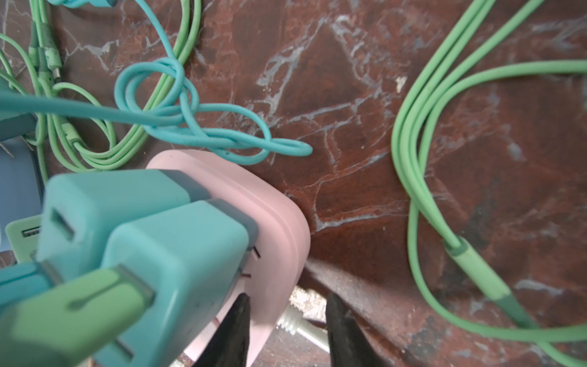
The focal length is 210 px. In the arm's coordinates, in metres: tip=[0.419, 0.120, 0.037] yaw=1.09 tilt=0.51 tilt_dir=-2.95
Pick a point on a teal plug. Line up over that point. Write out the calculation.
Teal plug: at (90, 202)
Spot straight below the gripper: (284, 302)
Gap right in the image ≈ -0.039 m
Gap up in the image ≈ 0.049 m
Image right, in the arm's axes = (cos(yaw), sin(yaw)) = (cos(1.09), sin(1.09)) = (0.462, 0.887)
Image up, in the arm's axes = (-sin(yaw), cos(yaw)) = (-0.887, 0.462)
Move = gap right * image right + gap up * image up = -0.039 * (0.462, 0.887) + 0.049 * (-0.887, 0.462) = (-0.061, -0.012) m
Goal = tip + move = (0.419, 0.120) + (-0.061, -0.012) = (0.358, 0.108) m
Distance to move = sqrt((-0.061)^2 + (-0.012)^2) = 0.062 m
Already lined up (within 0.02 m)? 0.062 >= 0.02, so no
